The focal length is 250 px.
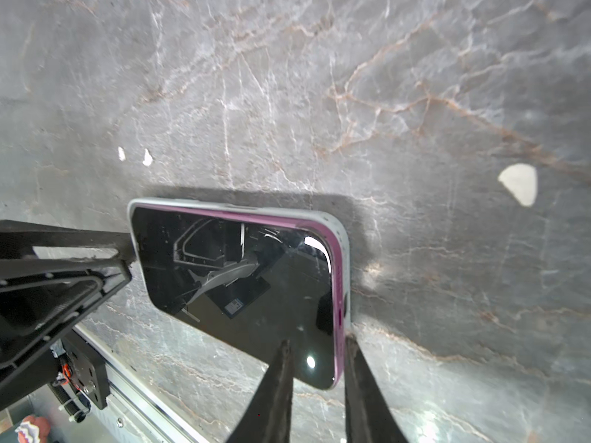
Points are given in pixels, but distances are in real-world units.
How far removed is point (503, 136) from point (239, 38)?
4.27 inches

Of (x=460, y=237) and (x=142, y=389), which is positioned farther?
(x=142, y=389)

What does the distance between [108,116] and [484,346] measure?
24.2cm

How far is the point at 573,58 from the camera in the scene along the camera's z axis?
0.057 m

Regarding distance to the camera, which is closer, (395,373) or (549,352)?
(549,352)

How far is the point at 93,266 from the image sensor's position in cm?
15.3

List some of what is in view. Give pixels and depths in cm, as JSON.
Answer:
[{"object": "pale grey phone case", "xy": [342, 233], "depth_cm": 10.2}]

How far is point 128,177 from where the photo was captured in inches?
7.29

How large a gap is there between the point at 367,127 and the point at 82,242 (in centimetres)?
19.3

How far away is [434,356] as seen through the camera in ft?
0.321

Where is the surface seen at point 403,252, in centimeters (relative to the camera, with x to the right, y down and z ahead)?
(4.2, 1.1, 9.4)

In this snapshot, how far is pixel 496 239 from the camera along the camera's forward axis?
77 millimetres

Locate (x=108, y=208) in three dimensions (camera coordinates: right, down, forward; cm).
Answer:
(-14.6, -1.0, 21.1)

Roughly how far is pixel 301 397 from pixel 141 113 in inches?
7.24

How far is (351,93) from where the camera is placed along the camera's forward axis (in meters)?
0.090

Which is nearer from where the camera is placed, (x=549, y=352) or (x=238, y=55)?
(x=549, y=352)

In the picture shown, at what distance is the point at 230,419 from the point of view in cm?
19.4

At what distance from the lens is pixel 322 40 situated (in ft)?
0.297
